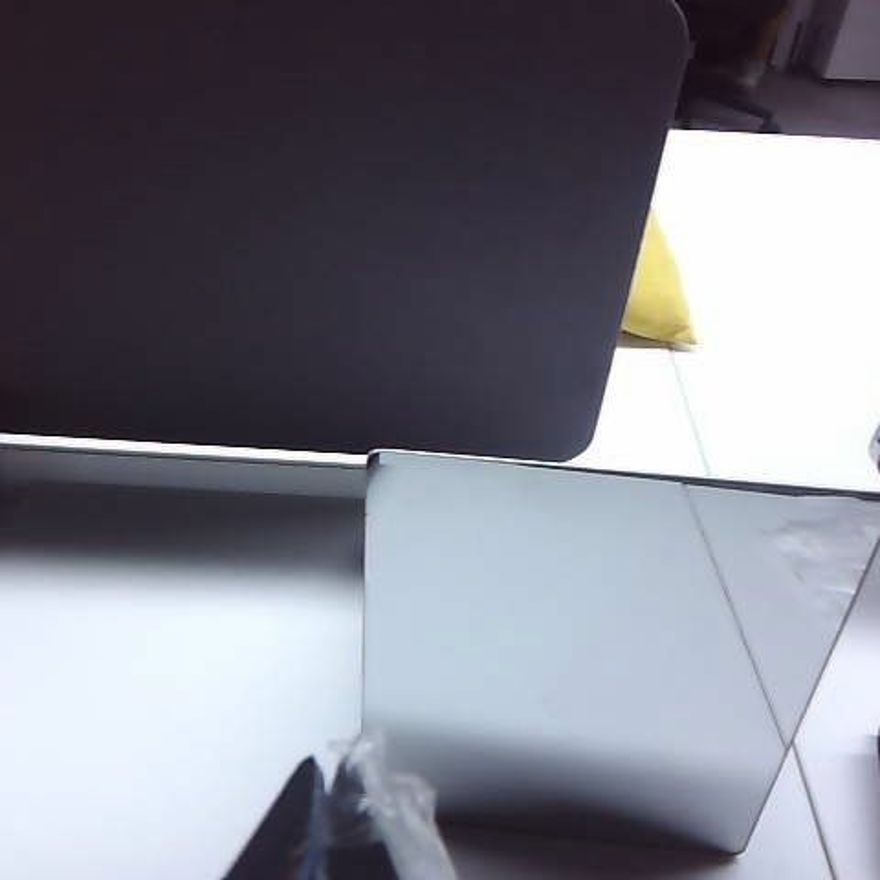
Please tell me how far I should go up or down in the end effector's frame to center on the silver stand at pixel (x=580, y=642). 17.4 cm down
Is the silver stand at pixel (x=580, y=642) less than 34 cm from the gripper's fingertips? Yes
